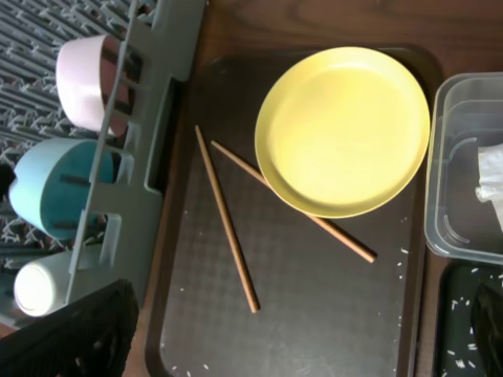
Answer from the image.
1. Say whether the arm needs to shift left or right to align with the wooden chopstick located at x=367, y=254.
right
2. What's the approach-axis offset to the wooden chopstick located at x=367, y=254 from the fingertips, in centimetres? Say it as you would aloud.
twenty-one centimetres
